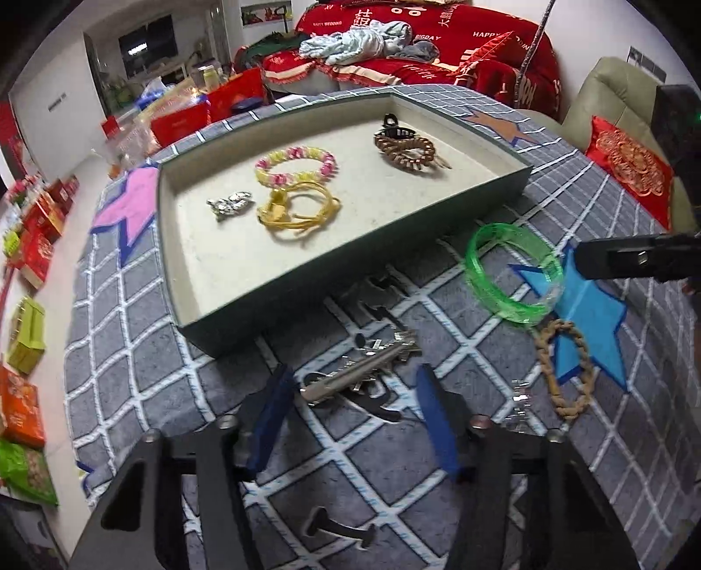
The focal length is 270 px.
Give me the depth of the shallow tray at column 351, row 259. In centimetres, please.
About 13.6 centimetres.
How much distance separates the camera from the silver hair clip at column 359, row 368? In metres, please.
About 0.124 metres.
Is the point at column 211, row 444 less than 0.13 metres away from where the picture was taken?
Yes.
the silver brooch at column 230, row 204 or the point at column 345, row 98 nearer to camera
The silver brooch at column 230, row 204.
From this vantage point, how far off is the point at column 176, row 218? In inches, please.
About 7.5 inches.
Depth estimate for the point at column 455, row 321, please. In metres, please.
About 0.142 metres.
